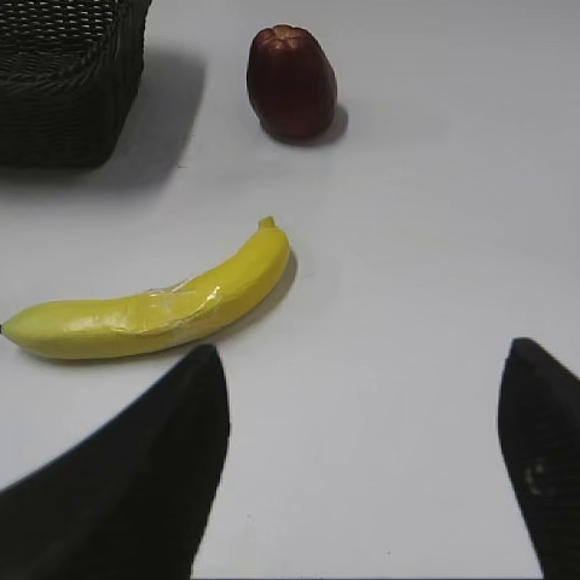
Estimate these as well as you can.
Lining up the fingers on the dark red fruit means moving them 2.0 in to the left and 0.5 in up.
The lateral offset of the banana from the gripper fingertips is 4.9 in to the left.
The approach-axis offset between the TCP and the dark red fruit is 14.9 in.
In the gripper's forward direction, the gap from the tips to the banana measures 8.7 in.
